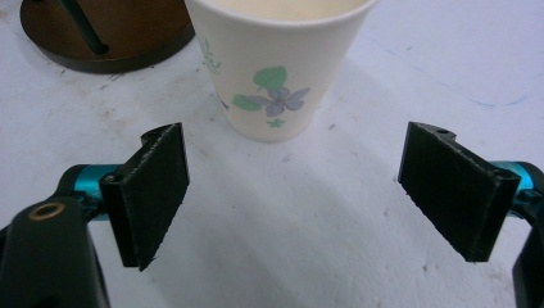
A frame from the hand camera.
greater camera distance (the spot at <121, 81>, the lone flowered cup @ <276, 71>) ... the spot at <121, 81>
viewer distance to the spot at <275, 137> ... 5.6 inches
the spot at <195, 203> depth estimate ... 5.1 inches
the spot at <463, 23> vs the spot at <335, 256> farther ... the spot at <463, 23>
